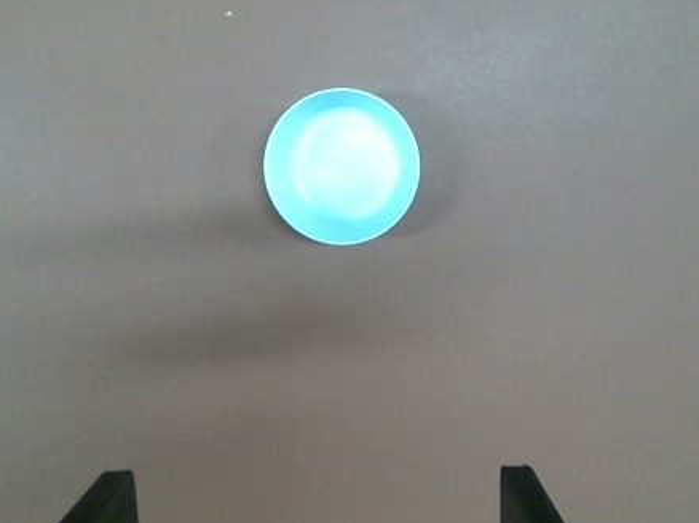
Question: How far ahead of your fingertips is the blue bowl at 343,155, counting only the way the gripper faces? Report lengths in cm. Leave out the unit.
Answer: 36.1

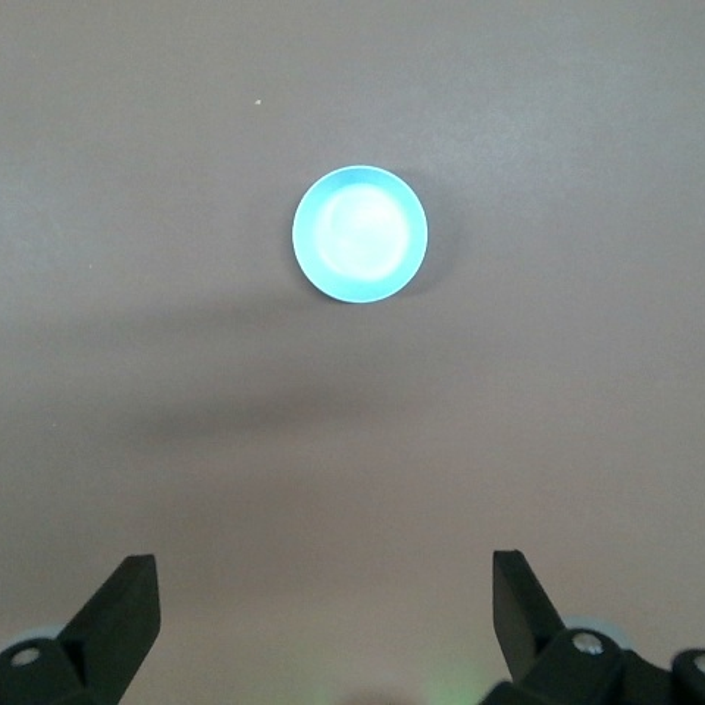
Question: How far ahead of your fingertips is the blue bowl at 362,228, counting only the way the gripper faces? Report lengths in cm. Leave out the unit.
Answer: 39.7

